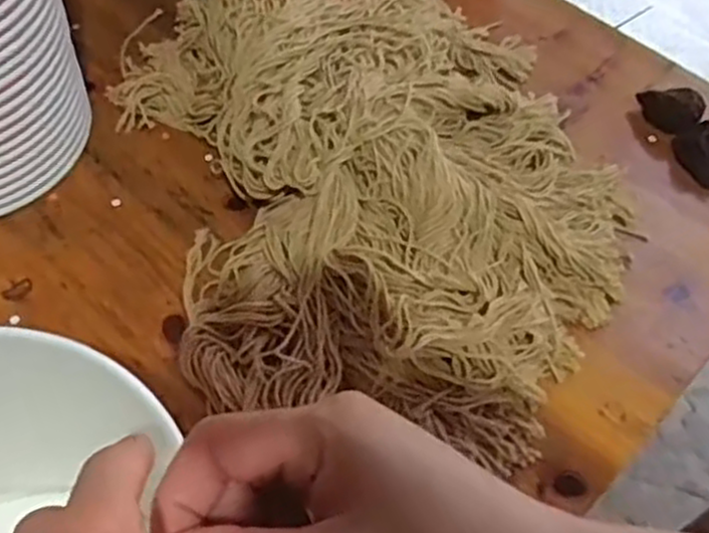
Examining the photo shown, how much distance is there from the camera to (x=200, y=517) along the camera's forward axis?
0.232 meters

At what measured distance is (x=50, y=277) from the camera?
44.4 cm

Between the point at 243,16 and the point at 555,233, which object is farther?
the point at 243,16

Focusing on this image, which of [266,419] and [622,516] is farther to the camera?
[622,516]

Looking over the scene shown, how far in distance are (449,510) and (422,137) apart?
0.265 metres

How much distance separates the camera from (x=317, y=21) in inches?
20.08

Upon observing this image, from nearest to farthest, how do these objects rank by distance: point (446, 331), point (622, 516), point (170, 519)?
point (170, 519)
point (446, 331)
point (622, 516)

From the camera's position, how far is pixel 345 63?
0.481 meters

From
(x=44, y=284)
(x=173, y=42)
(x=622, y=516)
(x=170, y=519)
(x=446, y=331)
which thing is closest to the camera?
(x=170, y=519)

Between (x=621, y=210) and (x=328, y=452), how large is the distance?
34.0cm

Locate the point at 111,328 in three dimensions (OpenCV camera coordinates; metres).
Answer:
(-0.136, 0.035, 0.428)

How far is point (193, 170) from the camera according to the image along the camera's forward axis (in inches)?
19.46

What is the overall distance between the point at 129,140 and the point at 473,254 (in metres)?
0.242

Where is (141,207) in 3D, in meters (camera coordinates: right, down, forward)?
(-0.134, -0.037, 0.478)

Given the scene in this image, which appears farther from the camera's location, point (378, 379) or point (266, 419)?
point (378, 379)

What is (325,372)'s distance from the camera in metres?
0.403

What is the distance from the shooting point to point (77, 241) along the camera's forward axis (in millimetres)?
460

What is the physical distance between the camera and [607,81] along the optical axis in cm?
57.2

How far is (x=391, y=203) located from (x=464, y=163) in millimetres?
60

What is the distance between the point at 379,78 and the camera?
0.474 meters

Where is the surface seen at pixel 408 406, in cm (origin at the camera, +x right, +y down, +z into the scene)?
(2.7, 7.2, 39.7)

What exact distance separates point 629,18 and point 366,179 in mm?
1764

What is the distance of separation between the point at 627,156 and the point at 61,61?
0.384 meters
